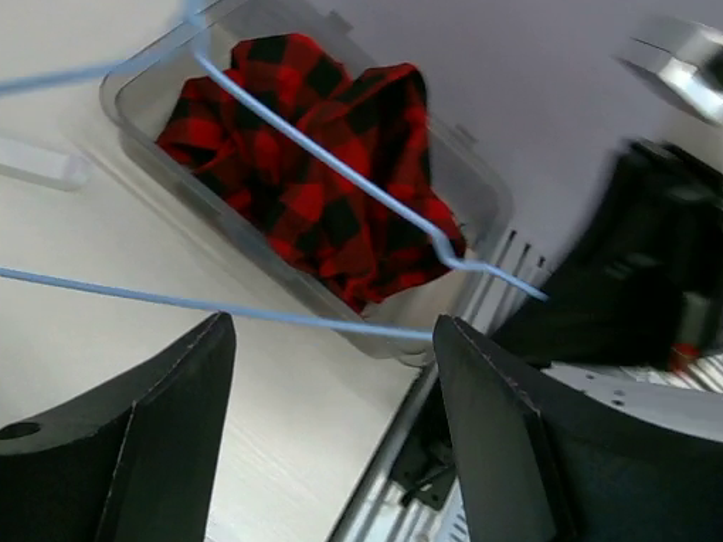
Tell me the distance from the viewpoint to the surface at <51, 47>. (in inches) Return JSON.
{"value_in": 22.8}
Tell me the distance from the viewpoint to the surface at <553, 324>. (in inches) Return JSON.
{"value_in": 11.4}
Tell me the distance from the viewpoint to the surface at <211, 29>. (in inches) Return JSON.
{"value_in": 23.5}
